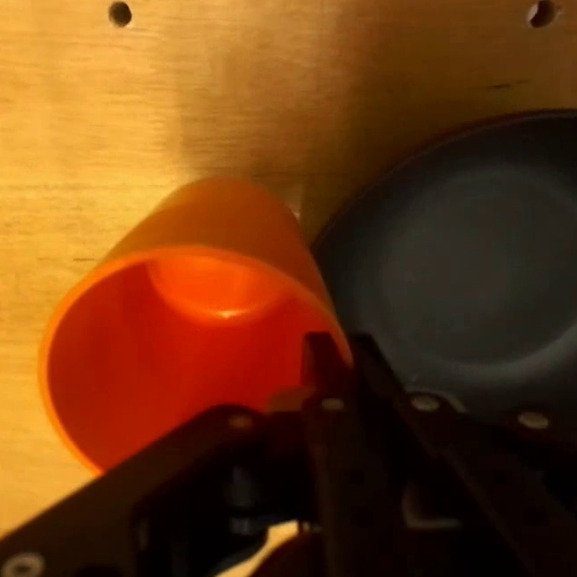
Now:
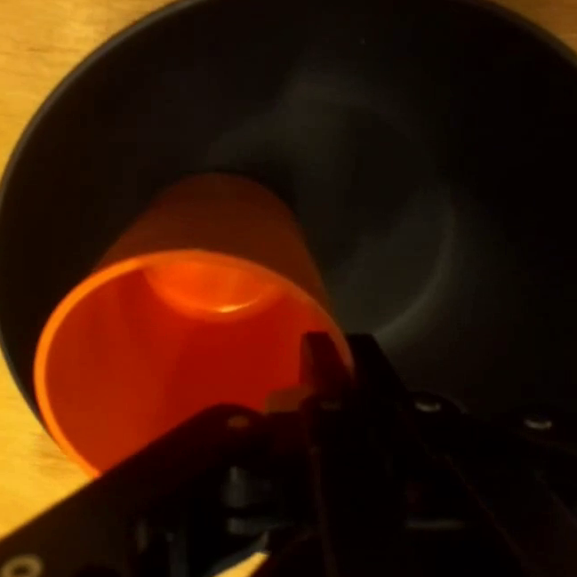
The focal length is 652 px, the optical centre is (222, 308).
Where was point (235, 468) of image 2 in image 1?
on the gripper
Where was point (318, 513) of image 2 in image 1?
on the gripper
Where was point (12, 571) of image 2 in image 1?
on the gripper
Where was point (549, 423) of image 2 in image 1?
on the gripper
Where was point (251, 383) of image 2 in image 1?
moved
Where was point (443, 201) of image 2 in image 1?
out of view
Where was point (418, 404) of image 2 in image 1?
on the gripper
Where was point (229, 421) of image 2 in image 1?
on the gripper
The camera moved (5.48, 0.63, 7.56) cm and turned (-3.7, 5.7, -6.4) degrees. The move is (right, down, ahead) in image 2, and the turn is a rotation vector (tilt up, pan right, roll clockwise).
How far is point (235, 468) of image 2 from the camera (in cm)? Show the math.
In image 1: it moves with the camera, so can't triangulate
Depth by eye ≈ 11.4 cm
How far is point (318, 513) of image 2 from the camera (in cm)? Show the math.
In image 1: it moves with the camera, so can't triangulate
Depth by eye ≈ 8.9 cm
